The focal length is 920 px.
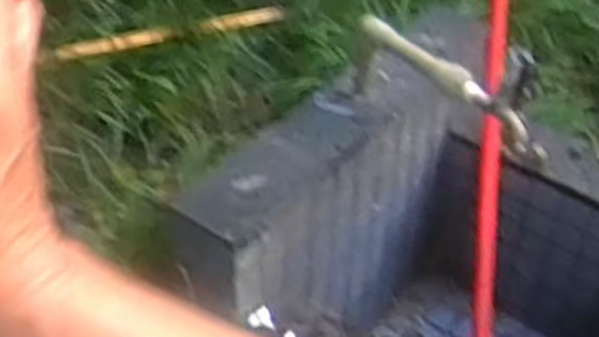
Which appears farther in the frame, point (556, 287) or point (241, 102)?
point (241, 102)

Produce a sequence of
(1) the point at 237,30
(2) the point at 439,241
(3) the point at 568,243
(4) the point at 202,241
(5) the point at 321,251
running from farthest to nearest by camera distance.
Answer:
1. (1) the point at 237,30
2. (2) the point at 439,241
3. (3) the point at 568,243
4. (5) the point at 321,251
5. (4) the point at 202,241

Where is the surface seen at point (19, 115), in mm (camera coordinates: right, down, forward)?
(-96, -18, 319)

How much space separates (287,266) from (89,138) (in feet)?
1.353

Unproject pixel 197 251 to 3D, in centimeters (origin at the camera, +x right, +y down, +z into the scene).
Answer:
(-12.1, 9.8, 110.2)

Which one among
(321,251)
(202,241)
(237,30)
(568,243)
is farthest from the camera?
(237,30)

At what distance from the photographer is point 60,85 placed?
149.8 cm

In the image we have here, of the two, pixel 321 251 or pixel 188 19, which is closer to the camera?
pixel 321 251

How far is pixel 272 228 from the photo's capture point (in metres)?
1.128

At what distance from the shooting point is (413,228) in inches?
60.25

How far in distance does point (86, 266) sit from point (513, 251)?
4.085 ft

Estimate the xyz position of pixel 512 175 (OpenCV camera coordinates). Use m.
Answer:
(0.338, 0.011, 1.448)

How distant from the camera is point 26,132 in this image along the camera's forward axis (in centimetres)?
32.3

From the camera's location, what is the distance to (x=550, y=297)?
149.1 centimetres

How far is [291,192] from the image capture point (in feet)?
3.726

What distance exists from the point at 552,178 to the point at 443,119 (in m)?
0.192

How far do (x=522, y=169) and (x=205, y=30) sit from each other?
0.652m

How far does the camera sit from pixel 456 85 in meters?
1.108

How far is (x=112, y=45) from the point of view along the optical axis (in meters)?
1.638

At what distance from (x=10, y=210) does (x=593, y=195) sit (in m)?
1.208

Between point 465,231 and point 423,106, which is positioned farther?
point 465,231

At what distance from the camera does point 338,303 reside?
4.669ft

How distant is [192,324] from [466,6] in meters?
1.504
